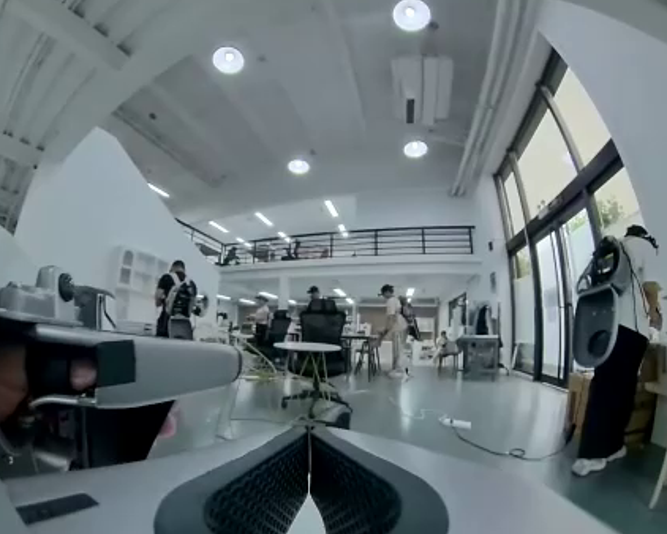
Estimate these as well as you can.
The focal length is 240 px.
Operator: What depth would a depth sensor at the camera report for point 405,416, in feet? Leave out the unit.
Robot: 6.2
Operator: Given point 125,316 and point 163,131, return the one closer to the camera.
Robot: point 125,316
Operator: Range to point 490,176, in feet? Leave out the unit.
Robot: 16.8
Operator: Distance, point 490,176 to point 255,184, in feet? Leave out the unit.
Robot: 20.6
